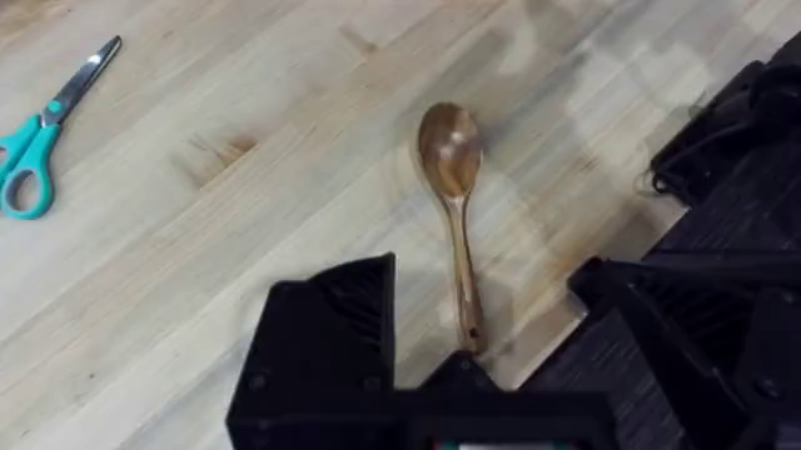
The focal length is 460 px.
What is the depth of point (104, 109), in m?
0.446
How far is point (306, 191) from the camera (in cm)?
46.0
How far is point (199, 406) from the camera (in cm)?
41.9
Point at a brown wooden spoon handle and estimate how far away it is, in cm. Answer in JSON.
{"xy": [468, 301], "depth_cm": 45.6}
